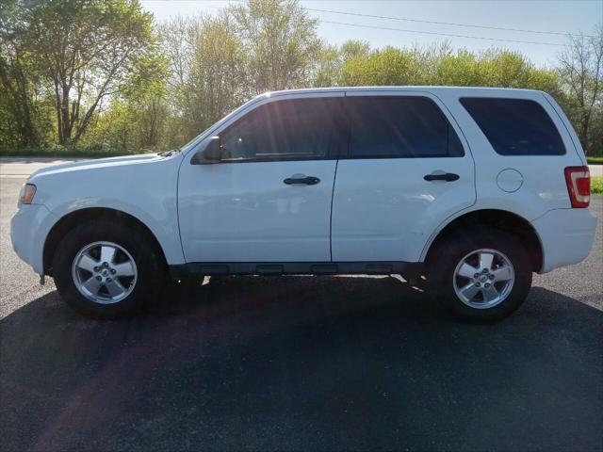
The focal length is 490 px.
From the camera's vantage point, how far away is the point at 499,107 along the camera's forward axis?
13.8ft

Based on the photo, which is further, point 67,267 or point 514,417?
point 67,267

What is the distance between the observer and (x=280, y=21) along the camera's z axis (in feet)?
107

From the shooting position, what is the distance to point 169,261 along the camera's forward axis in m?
4.10

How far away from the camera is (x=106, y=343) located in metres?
3.77

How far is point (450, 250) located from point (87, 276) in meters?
3.11

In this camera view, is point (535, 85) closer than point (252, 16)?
No

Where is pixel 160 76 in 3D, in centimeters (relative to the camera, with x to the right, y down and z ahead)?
(-976, -1035, 3372)

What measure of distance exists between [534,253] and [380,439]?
8.09ft

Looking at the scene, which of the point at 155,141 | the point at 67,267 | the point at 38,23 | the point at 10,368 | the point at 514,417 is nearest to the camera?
the point at 514,417

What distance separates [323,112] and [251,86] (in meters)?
31.5

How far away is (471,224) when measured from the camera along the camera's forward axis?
4164 mm

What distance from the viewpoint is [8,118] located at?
110ft

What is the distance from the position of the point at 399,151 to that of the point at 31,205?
314 centimetres

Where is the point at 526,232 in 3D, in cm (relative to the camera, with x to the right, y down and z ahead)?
(195, 5, 423)

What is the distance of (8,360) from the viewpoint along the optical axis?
137 inches

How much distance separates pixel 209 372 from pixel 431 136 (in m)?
2.59

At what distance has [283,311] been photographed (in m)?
4.48

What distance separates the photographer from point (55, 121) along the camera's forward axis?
35.6m

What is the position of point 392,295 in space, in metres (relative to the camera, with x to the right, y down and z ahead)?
(0.93, 0.71, 4.97)

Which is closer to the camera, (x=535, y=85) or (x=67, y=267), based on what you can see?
(x=67, y=267)

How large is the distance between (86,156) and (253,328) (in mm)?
26272

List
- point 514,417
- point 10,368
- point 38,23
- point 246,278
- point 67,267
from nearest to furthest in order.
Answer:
point 514,417 → point 10,368 → point 67,267 → point 246,278 → point 38,23
